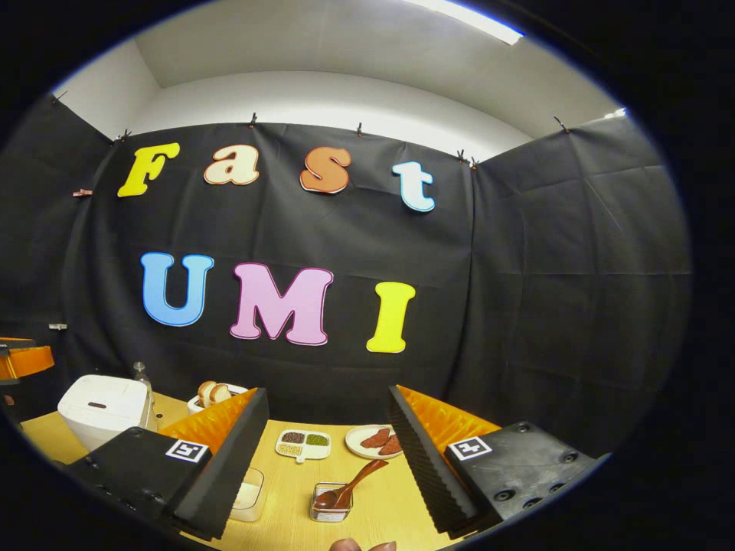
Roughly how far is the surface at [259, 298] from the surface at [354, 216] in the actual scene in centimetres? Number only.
49.3
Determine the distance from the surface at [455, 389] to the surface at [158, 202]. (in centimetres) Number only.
156.3
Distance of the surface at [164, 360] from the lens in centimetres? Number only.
67.3
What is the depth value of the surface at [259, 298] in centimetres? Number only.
78.8
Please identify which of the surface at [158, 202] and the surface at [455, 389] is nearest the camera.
surface at [158, 202]
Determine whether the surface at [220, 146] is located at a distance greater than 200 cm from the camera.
nope
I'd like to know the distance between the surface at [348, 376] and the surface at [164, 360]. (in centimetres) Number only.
75.6
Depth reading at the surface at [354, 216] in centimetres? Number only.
91.0
